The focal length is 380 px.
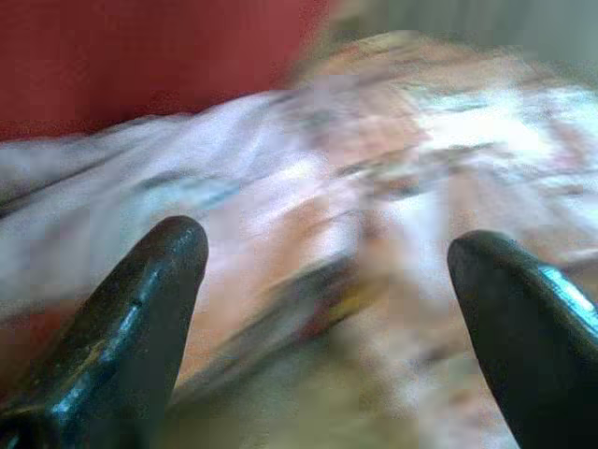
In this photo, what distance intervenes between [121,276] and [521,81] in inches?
44.27

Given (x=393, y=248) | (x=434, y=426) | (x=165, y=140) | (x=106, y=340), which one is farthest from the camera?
(x=165, y=140)

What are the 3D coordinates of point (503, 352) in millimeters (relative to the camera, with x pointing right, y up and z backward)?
(43, -26, -80)

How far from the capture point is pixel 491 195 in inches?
16.86

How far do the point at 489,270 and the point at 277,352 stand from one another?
25.9cm

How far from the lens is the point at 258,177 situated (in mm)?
454

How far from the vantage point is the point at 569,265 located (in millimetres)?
388

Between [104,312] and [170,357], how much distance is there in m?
0.023

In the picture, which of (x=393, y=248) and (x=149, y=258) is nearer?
(x=149, y=258)

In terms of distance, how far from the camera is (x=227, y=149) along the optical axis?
0.452 metres

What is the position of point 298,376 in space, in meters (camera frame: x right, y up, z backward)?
(0.000, -0.129, -0.331)

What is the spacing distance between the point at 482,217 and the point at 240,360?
0.958 ft

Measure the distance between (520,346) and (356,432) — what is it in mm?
273

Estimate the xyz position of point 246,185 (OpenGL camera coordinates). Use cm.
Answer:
(-6.0, 4.9, -43.5)

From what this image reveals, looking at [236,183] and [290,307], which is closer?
[290,307]

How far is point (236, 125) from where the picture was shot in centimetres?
49.7

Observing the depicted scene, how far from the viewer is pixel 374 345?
0.335 m

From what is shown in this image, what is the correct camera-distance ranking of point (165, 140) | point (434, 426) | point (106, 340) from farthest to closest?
point (165, 140) > point (434, 426) > point (106, 340)

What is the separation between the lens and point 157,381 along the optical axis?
7.4 cm

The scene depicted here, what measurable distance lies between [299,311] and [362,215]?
117mm

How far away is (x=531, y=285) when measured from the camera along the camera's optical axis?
2.75 inches

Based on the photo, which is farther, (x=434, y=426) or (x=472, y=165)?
(x=472, y=165)

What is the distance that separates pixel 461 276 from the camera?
98 millimetres
